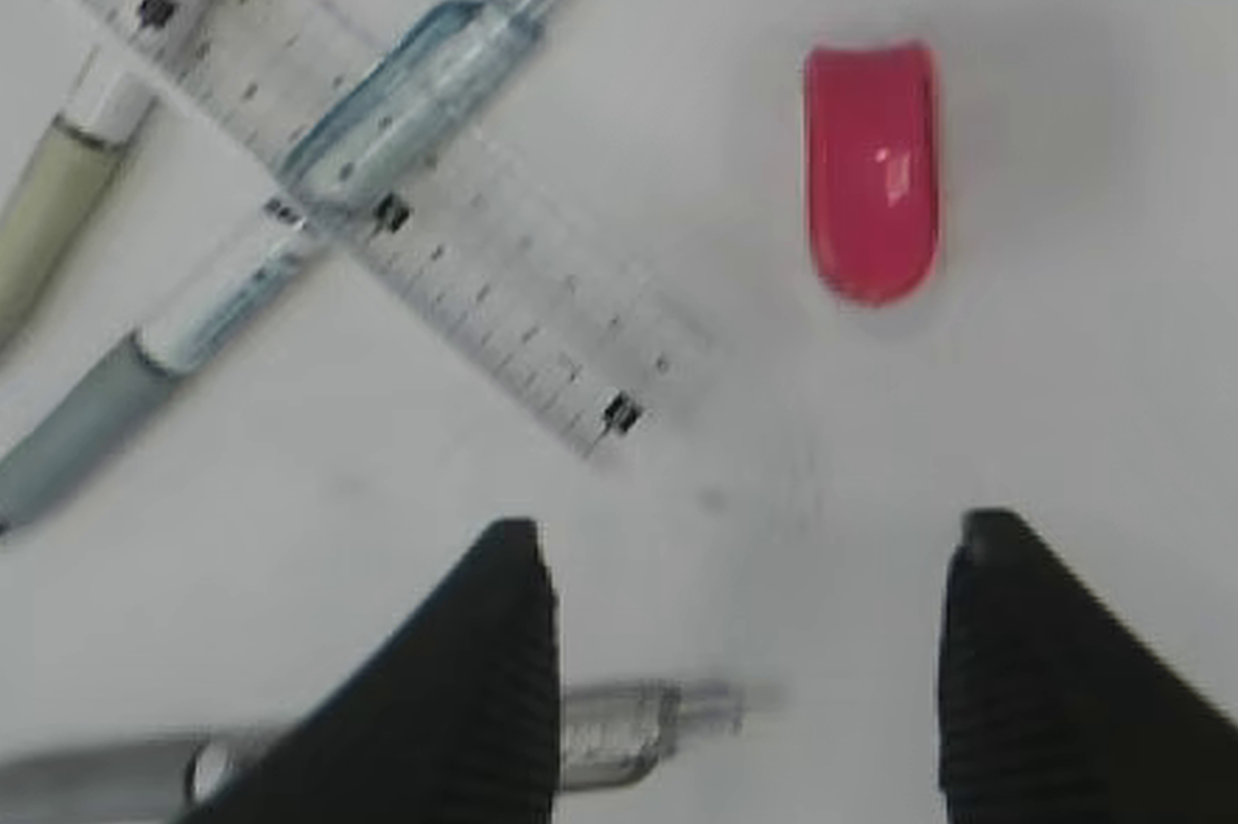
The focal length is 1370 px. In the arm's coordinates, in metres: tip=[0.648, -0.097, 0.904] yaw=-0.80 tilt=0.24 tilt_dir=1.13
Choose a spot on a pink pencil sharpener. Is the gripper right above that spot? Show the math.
Pink pencil sharpener: pixel (872, 172)
Where the gripper would land: (789, 282)
Offset right in the picture ≈ 0.013 m
Offset up in the picture ≈ 0.024 m
Picture right, in the arm's axes = (cos(yaw), sin(yaw)) = (cos(-0.80), sin(-0.80)) = (0.697, -0.717)
Picture up, in the arm's axes = (-sin(yaw), cos(yaw)) = (0.717, 0.697)
Move = offset right * picture right + offset up * picture up = 0.013 * (0.697, -0.717) + 0.024 * (0.717, 0.697) = (0.026, 0.007) m
Target = tip + move = (0.648, -0.097) + (0.026, 0.007) = (0.674, -0.090) m
Distance to move = sqrt(0.026^2 + 0.007^2) = 0.027 m
Lined up (within 0.02 m)? 0.027 >= 0.02, so no
